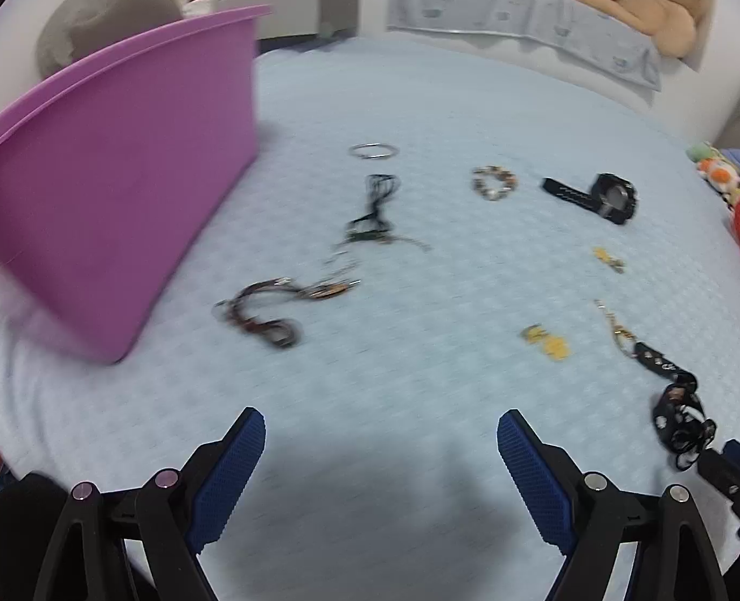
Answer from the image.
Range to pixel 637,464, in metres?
0.150 meters.
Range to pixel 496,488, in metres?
0.150 meters.
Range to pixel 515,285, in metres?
0.240 meters.
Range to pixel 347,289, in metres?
0.230 meters.
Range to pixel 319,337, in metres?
0.206 meters.
